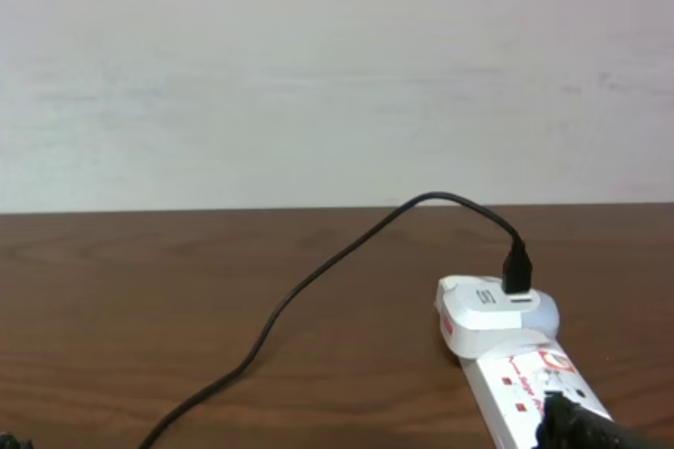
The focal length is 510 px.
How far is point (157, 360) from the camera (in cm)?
38.2
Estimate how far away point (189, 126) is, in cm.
56.8
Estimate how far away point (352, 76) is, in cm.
52.9
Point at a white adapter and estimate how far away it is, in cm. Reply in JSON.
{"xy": [498, 327], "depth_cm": 31.3}
